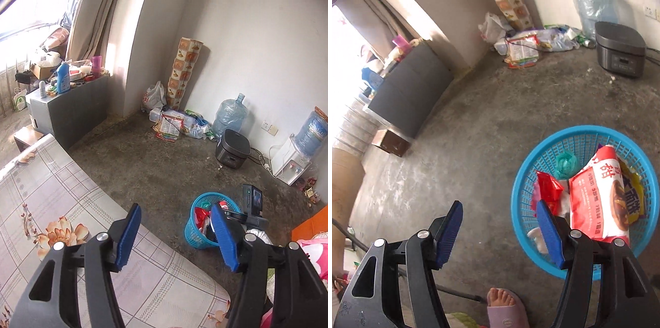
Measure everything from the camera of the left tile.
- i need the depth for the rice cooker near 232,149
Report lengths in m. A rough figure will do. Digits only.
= 1.00
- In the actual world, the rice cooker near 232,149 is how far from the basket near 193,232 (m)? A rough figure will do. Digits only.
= 0.68
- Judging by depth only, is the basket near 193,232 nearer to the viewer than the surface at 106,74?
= yes
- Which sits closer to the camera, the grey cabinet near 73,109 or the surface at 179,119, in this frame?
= grey cabinet near 73,109
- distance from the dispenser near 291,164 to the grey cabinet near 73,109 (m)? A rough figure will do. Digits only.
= 1.77
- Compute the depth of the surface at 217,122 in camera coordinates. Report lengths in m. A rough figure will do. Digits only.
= 1.29
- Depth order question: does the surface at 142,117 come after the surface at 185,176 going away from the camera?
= yes
